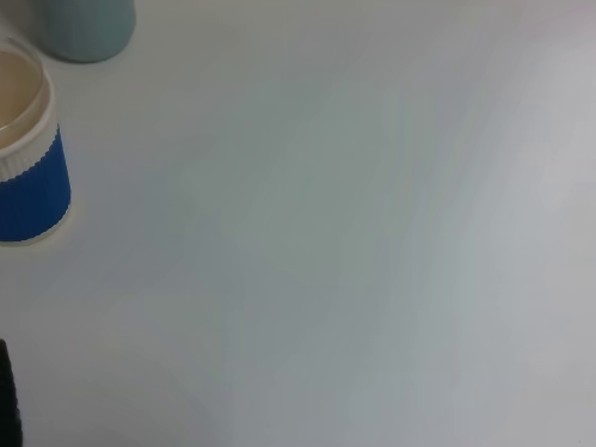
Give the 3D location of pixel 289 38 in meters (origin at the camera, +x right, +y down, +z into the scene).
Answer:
(-0.006, -0.128, 0.499)

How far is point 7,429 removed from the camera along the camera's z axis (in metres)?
0.114

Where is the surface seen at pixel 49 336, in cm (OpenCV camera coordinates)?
(-12.2, 5.6, 35.7)

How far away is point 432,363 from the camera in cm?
35.7

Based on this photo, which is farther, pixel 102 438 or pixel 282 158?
pixel 282 158

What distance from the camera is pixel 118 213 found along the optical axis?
40.3cm

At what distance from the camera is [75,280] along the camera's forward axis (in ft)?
1.235

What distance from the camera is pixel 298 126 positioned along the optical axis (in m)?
0.451

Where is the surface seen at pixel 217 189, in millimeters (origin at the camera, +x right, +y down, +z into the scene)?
(-47, -20, 417)

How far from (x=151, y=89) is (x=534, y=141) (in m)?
0.245

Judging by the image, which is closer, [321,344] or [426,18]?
[321,344]

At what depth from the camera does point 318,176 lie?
427 mm

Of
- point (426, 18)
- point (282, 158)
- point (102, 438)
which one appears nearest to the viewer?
point (102, 438)

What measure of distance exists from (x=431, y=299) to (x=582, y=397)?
0.085 meters

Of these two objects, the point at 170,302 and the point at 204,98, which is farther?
the point at 204,98

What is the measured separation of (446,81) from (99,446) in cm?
31.3

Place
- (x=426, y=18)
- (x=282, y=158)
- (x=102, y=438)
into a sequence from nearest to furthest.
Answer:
(x=102, y=438)
(x=282, y=158)
(x=426, y=18)

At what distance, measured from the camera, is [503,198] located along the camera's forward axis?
1.392 ft

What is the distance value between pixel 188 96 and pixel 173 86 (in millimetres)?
13

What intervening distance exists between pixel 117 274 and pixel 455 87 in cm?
25.2

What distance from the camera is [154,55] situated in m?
0.482

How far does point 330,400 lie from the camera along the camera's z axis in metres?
0.342

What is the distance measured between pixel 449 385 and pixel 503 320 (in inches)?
1.93
